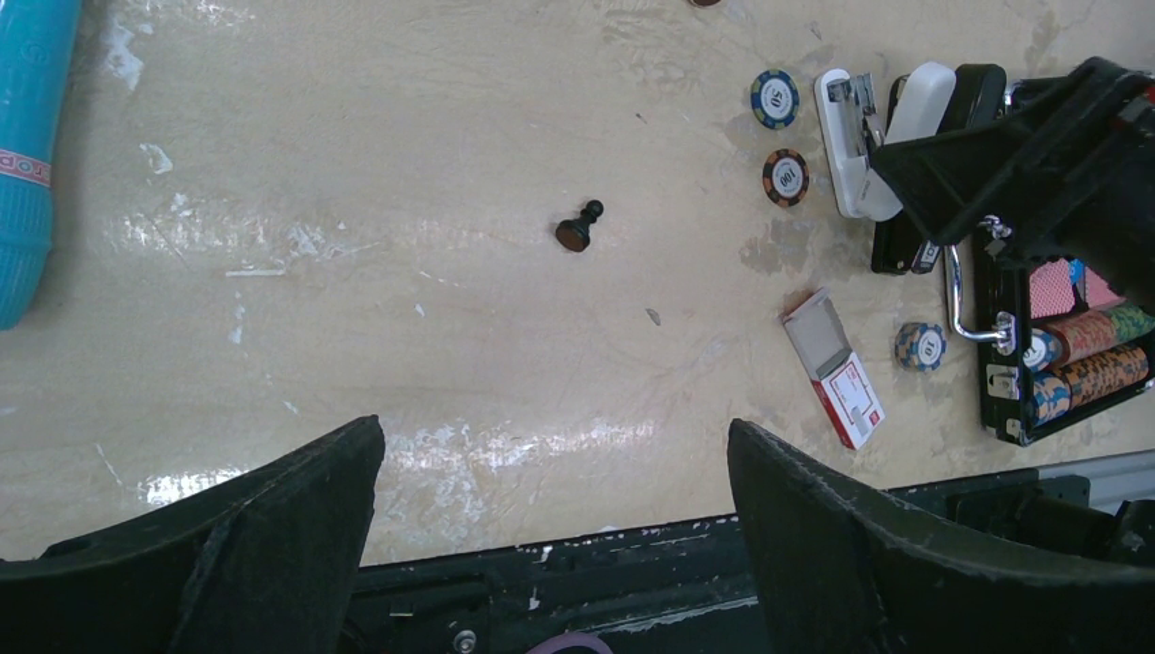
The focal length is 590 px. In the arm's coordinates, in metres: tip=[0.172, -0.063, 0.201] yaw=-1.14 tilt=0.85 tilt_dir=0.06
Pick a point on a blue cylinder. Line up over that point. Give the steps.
Blue cylinder: pixel (30, 128)
Going straight down, the gripper lands at: (434, 353)
Gap right in the image ≈ -0.161 m
Gap up in the image ≈ 0.097 m
Image right, in the arm's axes = (cos(yaw), sin(yaw)) = (cos(-1.14), sin(-1.14)) = (0.418, -0.909)
Image up, in the arm's axes = (-sin(yaw), cos(yaw)) = (0.909, 0.418)
Move = gap right × image right + gap up × image up = -0.161 × (0.418, -0.909) + 0.097 × (0.909, 0.418) = (0.021, 0.187) m
Goal = tip + move = (0.172, -0.063) + (0.021, 0.187) = (0.193, 0.124) m
Length of the move = √(0.021² + 0.187²) = 0.188 m
Lined up to begin with (within 0.02 m)? 0.188 ≥ 0.02, so no
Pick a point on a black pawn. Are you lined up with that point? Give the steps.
Black pawn: pixel (571, 232)
Going straight down, the gripper lands at: (434, 353)
Gap right in the image ≈ 0.075 m
Gap up in the image ≈ 0.069 m
Image right, in the arm's axes = (cos(yaw), sin(yaw)) = (cos(-1.14), sin(-1.14)) = (0.418, -0.909)
Image up, in the arm's axes = (-sin(yaw), cos(yaw)) = (0.909, 0.418)
Move = gap right × image right + gap up × image up = 0.075 × (0.418, -0.909) + 0.069 × (0.909, 0.418) = (0.094, -0.039) m
Goal = tip + move = (0.172, -0.063) + (0.094, -0.039) = (0.266, -0.102) m
Length of the move = √(0.094² + (-0.039)²) = 0.102 m
Lined up (within 0.02 m)? 0.102 ≥ 0.02, so no
